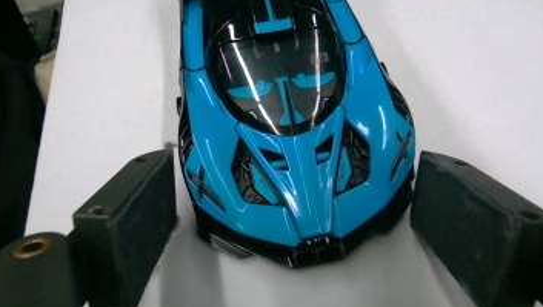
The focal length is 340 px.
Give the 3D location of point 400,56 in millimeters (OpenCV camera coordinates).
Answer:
(54, -41, 140)

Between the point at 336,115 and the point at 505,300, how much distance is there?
0.165ft

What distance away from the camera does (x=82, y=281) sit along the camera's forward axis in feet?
0.200

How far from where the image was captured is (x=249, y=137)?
0.083 m

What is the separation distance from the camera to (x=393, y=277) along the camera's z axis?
98 mm

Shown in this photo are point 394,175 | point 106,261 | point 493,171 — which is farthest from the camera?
point 493,171

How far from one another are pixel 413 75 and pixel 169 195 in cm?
10.5

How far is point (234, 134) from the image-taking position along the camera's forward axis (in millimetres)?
85

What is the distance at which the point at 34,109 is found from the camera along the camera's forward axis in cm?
23.2

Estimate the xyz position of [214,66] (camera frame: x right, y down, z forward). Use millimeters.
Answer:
(-16, -24, 91)

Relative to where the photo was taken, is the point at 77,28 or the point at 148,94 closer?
the point at 148,94

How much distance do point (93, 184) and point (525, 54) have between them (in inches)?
6.91

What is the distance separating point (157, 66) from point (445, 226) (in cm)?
12.3

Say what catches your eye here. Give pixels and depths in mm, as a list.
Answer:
- car [293, 105]: 86 mm

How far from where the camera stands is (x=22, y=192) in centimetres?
18.7

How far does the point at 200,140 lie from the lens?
85mm

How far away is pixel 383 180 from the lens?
82 mm
